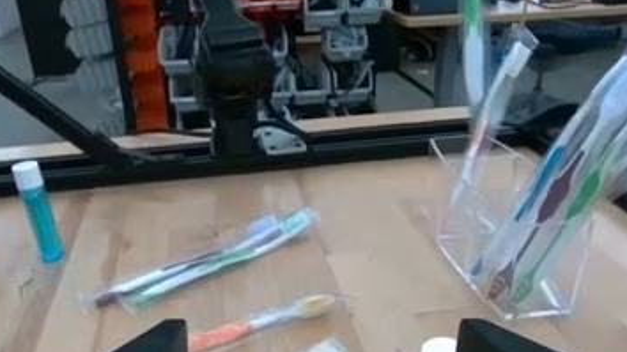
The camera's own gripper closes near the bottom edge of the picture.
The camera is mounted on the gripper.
Q1. You're trying to reach the station located at (x=544, y=188). Move left or right?
A1. Right

Q2. Advance the TCP 100 millimeters along its approach direction: would it remain short of the station located at (x=544, y=188)? Write 1 for yes and 0 for no.
A2. 1

